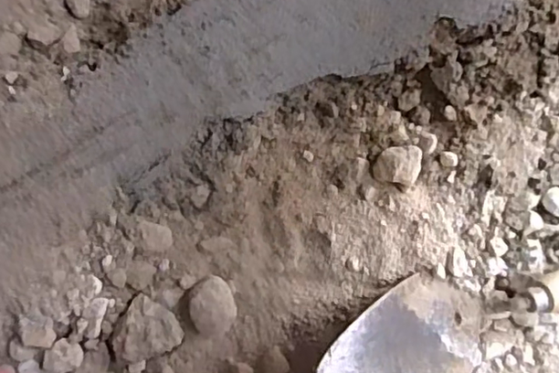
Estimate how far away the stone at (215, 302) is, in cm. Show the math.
Opposite edges: (212, 275), (212, 338)
Actual size ≈ 5.1 cm
Size in pixels = 338 − 275 = 63 px
Focal length ≈ 590 px
Depth = focal length × actual size / size in pixels = 590 × 5.1 / 63 = 47.8 cm
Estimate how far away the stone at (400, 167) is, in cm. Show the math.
Opposite edges: (371, 167), (421, 167)
Actual size ≈ 4.1 cm
Size in pixels = 421 − 371 = 50 px
Depth = focal length × actual size / size in pixels = 590 × 4.1 / 50 = 48.4 cm
